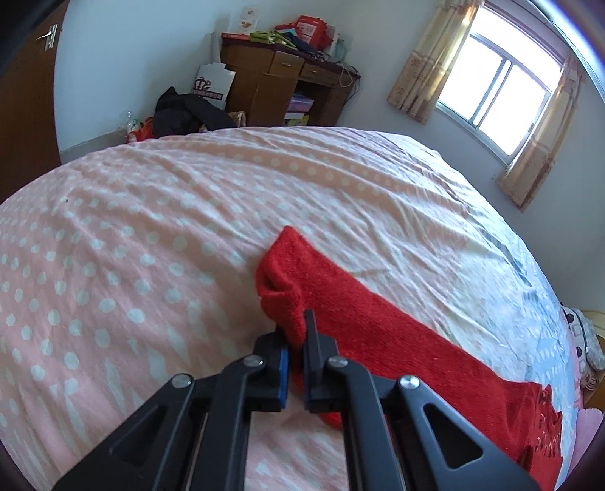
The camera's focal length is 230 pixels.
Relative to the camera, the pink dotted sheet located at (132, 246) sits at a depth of 0.120 m.
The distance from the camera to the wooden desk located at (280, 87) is 1.198 m.
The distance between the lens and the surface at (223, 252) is 0.142 m.
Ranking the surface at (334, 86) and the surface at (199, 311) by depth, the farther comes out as the surface at (334, 86).
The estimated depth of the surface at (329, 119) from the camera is 1.861 m.
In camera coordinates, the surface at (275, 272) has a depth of 0.120 m.
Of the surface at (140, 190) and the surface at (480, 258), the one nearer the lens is the surface at (140, 190).
